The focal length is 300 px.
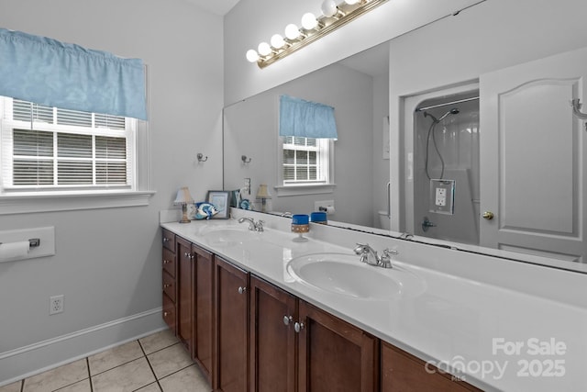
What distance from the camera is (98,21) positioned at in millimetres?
2043

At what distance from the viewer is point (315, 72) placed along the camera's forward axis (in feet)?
5.88

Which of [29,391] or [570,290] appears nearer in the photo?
[570,290]

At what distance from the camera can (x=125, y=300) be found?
2225mm

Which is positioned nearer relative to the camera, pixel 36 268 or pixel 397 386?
pixel 397 386

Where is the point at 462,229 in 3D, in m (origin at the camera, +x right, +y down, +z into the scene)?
(0.65, 0.13, 1.15)

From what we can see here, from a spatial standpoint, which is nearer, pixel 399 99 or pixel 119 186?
pixel 399 99

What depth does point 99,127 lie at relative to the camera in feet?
6.91

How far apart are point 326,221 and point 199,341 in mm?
1013

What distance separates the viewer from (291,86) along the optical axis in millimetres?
1980

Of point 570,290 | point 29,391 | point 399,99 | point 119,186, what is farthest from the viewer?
point 119,186

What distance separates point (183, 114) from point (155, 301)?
1509mm

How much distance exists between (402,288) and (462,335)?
1.06 ft

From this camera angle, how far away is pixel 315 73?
70.6 inches

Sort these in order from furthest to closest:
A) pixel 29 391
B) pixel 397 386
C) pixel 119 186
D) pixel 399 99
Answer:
pixel 119 186 → pixel 29 391 → pixel 399 99 → pixel 397 386

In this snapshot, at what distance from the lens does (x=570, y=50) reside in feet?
2.89

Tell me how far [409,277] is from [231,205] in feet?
5.87

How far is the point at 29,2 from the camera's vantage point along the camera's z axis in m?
1.80

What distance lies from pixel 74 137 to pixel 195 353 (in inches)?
63.5

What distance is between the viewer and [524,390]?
519 mm

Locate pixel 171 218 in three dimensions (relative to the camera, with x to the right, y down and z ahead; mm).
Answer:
(-973, 184, 2402)

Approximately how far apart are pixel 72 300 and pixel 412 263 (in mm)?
2167

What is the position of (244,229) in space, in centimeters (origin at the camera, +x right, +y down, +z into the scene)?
(-35, 23, 213)
